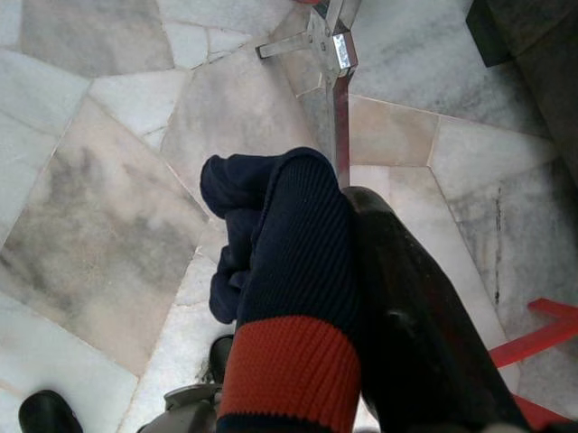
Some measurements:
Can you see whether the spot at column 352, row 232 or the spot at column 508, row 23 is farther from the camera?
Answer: the spot at column 508, row 23
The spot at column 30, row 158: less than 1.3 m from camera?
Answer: yep
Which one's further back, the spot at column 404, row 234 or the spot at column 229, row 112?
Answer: the spot at column 229, row 112
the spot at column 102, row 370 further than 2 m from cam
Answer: nope
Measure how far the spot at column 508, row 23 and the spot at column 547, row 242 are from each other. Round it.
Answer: 0.43 m
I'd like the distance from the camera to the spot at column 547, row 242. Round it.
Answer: 0.73 m
